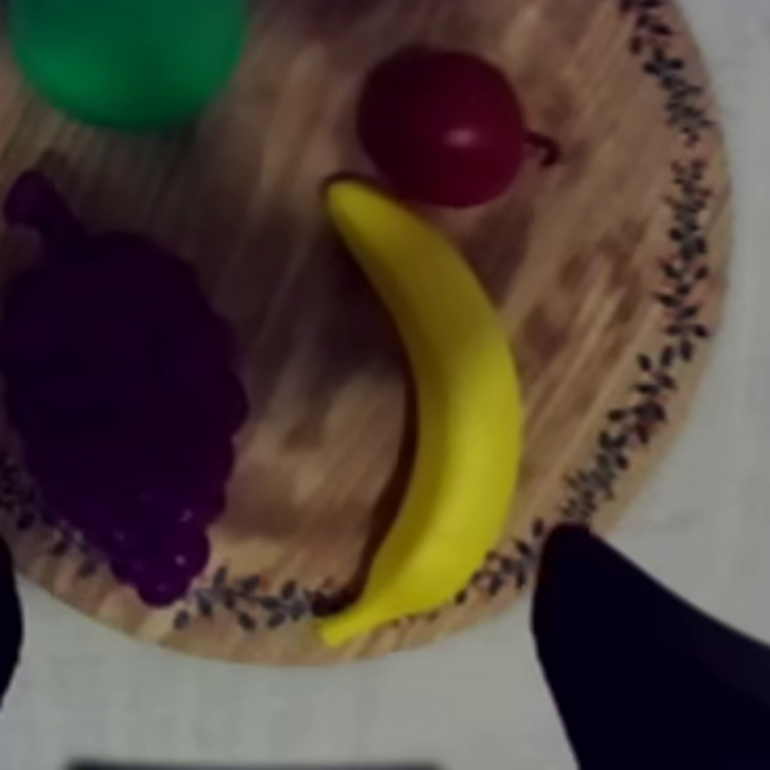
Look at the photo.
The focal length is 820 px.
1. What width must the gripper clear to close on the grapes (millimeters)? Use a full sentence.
From the image, the width of the grapes is estimated at 62 millimeters.
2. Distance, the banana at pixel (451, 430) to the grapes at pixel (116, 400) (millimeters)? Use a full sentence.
The real-world distance between the banana and the grapes is approximately 99 millimeters.
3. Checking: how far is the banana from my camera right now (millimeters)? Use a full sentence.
The camera is separated from the banana by 242 millimeters.
